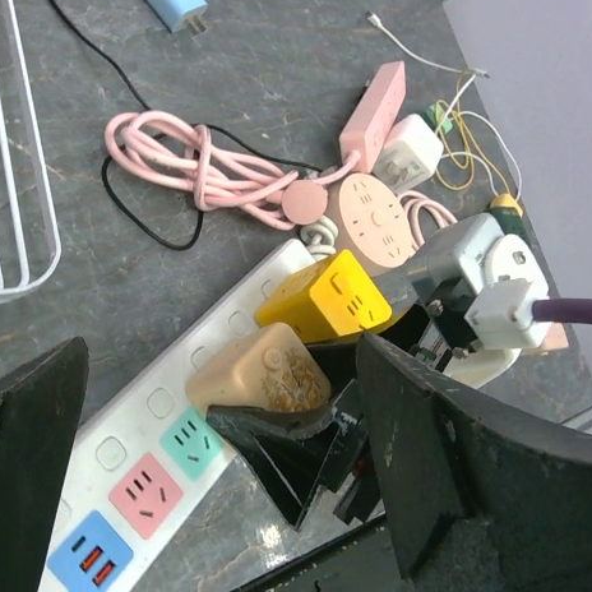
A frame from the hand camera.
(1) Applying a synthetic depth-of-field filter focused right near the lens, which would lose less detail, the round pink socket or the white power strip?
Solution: The white power strip
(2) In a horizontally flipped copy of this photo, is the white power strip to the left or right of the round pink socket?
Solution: Right
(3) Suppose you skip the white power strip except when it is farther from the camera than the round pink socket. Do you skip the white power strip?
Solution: Yes
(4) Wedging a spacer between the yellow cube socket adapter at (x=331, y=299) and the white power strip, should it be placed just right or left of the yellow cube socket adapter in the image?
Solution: Left
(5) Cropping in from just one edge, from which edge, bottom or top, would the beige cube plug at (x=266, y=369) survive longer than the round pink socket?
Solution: Top
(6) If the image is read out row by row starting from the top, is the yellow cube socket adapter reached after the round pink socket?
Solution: Yes
